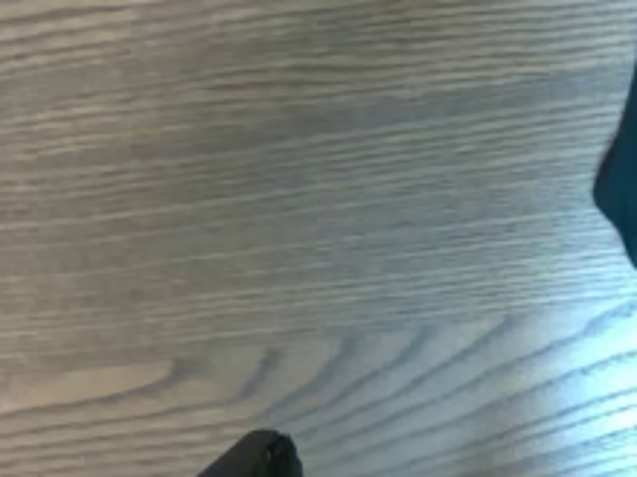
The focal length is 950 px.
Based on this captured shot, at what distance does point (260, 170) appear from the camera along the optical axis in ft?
1.174

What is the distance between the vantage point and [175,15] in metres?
0.341

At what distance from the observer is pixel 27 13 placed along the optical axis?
1.159 feet

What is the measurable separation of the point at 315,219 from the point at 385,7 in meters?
0.085

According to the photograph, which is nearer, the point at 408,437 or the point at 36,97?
the point at 36,97

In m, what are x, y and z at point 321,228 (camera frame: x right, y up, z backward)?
(0.003, 0.004, -0.362)

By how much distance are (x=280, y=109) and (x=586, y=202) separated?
11.5cm

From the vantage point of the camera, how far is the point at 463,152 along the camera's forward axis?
337 millimetres

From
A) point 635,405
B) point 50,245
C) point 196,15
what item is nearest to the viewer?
point 196,15

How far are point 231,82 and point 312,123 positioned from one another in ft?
0.105

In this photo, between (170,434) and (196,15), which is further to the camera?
(170,434)

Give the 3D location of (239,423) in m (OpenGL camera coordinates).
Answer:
(-0.029, -0.074, -0.406)

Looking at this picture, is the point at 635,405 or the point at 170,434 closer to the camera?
the point at 635,405

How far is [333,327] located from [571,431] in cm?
10.4

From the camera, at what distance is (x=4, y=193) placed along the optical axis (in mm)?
386

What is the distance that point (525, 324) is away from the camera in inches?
14.16

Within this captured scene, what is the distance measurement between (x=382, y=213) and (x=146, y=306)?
0.338 feet

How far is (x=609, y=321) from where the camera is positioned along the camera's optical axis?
0.351 m

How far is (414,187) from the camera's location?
0.347 metres

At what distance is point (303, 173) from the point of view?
35.5 centimetres

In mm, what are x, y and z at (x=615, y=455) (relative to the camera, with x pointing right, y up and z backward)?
(119, -88, -375)

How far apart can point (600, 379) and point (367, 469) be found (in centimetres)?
10.4

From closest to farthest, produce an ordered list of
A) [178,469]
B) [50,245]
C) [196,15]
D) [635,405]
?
[196,15], [635,405], [50,245], [178,469]
